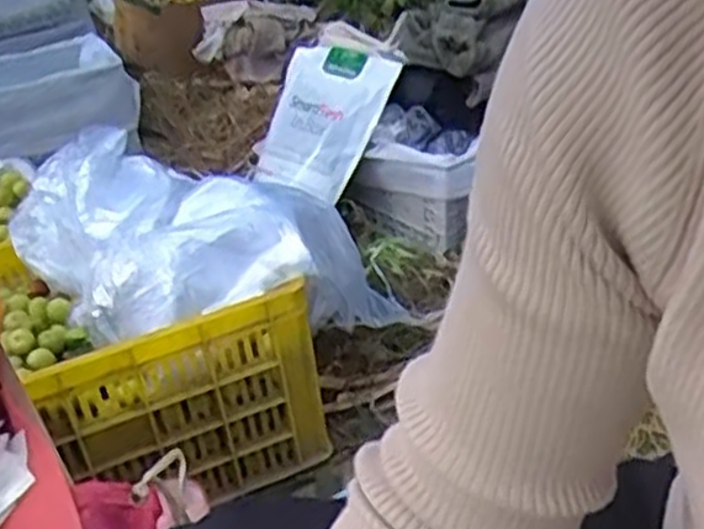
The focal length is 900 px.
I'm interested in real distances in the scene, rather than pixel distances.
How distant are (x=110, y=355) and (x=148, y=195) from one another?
12.15 inches

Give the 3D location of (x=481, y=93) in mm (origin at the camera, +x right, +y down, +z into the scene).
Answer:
(238, -315, 1641)

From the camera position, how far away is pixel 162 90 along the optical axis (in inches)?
94.76

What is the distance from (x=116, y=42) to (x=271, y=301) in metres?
1.862

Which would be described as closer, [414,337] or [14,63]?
[414,337]

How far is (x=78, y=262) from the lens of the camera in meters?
1.237

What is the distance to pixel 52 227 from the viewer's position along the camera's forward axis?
1.266 metres

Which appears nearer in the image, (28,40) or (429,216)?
(429,216)

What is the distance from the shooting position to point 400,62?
67.27 inches

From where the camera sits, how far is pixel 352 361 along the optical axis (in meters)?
1.337

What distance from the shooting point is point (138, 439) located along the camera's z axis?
1092 millimetres

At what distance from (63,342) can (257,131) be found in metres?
1.081

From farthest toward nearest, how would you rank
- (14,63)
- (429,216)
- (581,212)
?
(14,63) > (429,216) > (581,212)

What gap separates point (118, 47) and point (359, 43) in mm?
1179

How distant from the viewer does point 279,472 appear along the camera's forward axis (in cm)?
120.9

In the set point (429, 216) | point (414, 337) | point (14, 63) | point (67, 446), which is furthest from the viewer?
point (14, 63)

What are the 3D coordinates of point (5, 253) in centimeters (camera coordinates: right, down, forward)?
(-49.6, -1.6, 129.1)

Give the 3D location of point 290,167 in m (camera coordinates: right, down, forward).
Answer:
(-0.123, -0.195, 1.795)

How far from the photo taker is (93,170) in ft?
4.048

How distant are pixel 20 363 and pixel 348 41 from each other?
1006 millimetres

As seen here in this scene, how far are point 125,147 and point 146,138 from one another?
3.406 feet

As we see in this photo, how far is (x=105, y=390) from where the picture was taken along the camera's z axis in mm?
1046

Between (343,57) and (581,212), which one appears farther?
(343,57)
